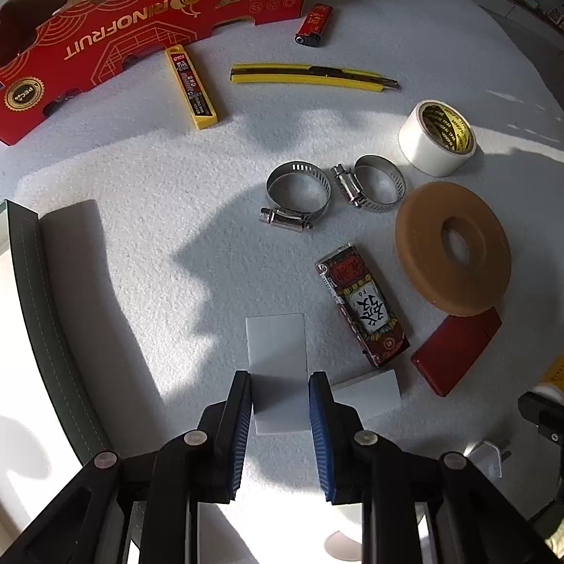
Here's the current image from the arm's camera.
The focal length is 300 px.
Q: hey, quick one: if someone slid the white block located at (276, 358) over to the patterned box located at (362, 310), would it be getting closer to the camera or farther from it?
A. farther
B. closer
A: A.
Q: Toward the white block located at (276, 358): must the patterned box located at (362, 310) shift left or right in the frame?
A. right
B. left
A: B.
